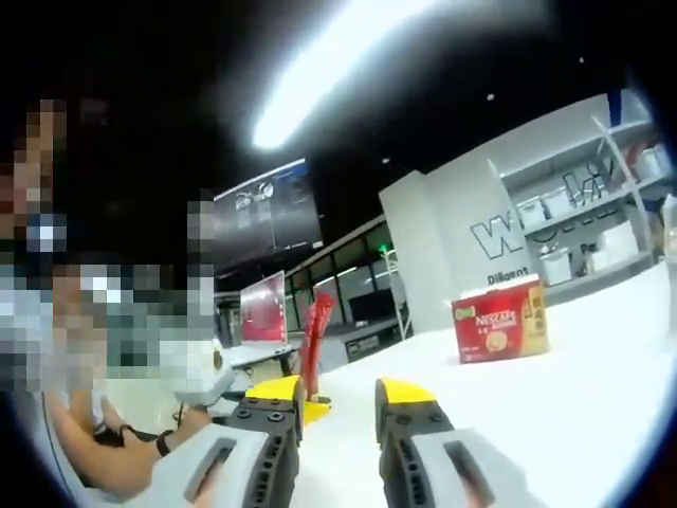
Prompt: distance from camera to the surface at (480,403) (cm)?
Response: ~27.1 cm.

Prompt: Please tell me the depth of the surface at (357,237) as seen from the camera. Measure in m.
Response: ~4.439 m.

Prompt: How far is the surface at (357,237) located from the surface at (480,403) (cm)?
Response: ~426.8 cm.

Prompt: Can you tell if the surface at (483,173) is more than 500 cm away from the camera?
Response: No.

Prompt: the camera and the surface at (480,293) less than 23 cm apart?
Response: No.

